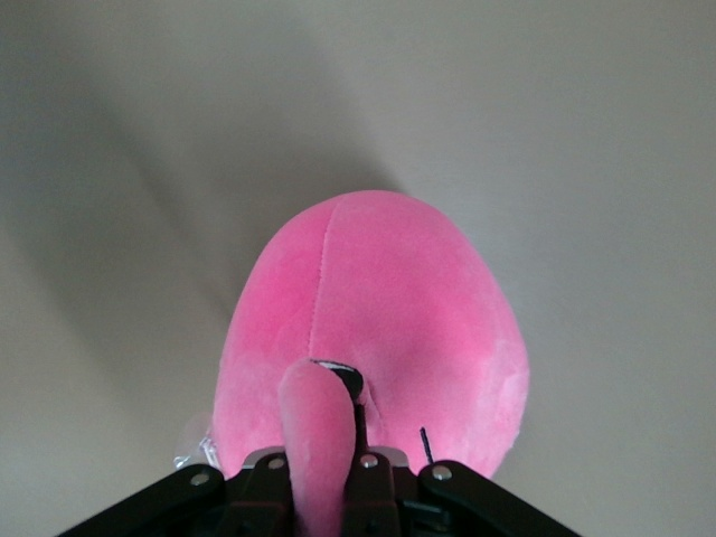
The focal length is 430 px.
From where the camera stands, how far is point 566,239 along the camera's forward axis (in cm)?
31.5

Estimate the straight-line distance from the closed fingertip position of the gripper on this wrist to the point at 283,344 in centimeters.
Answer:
3.7

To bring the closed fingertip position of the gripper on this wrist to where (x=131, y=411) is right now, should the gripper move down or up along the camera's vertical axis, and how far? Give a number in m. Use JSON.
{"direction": "down", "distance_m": 0.059}

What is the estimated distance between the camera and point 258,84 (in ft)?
1.04

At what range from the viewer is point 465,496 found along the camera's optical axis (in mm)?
101

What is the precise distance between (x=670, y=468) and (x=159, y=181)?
453 millimetres

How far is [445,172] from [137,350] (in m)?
0.28

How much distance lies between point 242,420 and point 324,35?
10.58 inches

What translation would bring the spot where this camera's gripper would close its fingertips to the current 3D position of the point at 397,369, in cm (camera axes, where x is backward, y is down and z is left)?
(-0.2, -2.2, -2.5)

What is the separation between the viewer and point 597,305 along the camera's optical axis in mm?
319

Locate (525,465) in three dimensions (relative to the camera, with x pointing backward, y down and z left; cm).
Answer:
(-34.0, 15.5, -13.0)

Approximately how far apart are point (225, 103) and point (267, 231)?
0.326 feet

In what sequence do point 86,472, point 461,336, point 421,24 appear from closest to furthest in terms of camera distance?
point 461,336 → point 421,24 → point 86,472

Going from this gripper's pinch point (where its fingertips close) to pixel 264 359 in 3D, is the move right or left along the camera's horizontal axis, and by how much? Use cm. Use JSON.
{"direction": "left", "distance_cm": 2.7}

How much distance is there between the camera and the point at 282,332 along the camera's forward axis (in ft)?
0.56

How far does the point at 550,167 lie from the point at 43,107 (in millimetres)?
386

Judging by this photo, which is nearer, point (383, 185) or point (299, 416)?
point (299, 416)

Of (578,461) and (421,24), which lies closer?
(421,24)

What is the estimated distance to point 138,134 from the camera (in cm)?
32.9

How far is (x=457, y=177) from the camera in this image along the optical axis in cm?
31.5

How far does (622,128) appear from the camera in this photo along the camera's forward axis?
0.989 feet

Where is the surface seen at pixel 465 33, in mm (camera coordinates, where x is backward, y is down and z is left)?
(-301, -166, -74)

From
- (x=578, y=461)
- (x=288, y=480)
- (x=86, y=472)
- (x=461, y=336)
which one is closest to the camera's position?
(x=288, y=480)

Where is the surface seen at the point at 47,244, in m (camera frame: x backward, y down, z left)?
(-0.346, -0.021, 0.253)

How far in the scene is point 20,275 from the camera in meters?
0.35

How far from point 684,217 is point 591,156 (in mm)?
80

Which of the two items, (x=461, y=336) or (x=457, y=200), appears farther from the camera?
(x=457, y=200)
